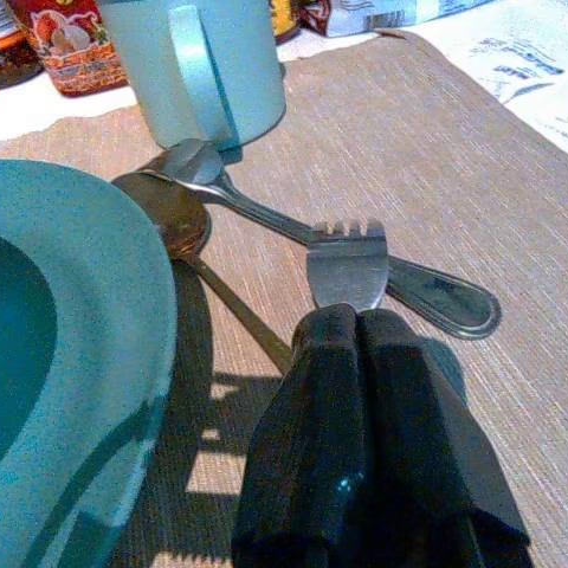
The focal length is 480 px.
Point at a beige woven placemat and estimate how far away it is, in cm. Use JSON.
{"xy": [387, 135], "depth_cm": 23.5}
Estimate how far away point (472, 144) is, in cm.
22.2
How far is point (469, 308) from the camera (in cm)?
16.0
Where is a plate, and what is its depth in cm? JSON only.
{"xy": [53, 298], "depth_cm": 15.9}
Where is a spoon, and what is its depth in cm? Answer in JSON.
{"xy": [180, 215], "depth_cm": 19.5}
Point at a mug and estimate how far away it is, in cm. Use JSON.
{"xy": [198, 58], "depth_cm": 18.4}
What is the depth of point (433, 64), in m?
0.276
